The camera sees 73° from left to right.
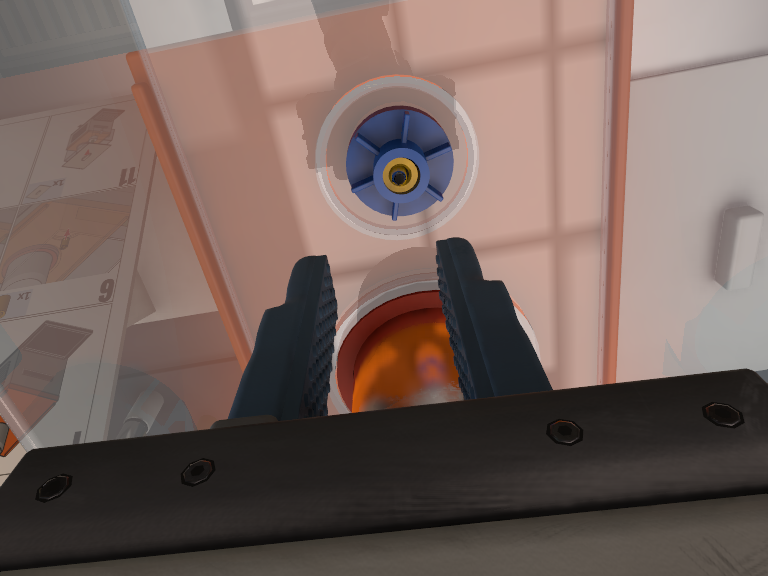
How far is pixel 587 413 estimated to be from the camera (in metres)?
0.071

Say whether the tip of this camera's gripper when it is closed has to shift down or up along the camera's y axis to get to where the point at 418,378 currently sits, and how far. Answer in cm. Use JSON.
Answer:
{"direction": "down", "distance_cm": 4.0}

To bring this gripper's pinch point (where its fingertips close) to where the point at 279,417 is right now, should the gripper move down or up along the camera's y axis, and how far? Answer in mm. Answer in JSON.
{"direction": "down", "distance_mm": 29}

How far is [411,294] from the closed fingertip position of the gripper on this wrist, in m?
0.080

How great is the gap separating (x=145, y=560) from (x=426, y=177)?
16.2 centimetres

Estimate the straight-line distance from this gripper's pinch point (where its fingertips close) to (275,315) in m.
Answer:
0.045

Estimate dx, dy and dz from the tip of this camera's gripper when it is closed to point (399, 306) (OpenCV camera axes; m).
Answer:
(0.007, 0.013, 0.081)

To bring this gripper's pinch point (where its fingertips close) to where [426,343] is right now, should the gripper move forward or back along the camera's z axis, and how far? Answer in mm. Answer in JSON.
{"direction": "forward", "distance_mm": 59}

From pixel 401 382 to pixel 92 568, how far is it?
151 millimetres

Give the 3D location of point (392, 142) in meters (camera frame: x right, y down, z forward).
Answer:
(0.003, -0.057, 0.202)

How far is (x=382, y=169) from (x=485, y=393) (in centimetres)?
12.0

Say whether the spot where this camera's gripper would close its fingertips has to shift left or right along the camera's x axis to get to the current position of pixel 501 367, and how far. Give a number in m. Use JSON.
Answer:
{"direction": "right", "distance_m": 0.023}

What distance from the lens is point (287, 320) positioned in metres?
0.126

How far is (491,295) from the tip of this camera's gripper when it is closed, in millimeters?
47

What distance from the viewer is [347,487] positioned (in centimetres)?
6.6

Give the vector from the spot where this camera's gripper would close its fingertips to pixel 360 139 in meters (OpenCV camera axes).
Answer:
(-0.009, -0.053, 0.035)

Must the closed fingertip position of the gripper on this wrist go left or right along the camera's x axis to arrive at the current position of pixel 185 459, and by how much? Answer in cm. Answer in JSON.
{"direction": "left", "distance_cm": 2.9}

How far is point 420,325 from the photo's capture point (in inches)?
9.28

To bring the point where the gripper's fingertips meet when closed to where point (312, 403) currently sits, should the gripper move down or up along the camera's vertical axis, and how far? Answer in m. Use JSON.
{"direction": "down", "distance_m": 0.029}

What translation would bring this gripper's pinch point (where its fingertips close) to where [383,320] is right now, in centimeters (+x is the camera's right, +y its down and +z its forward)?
(-0.1, 2.0, 8.5)
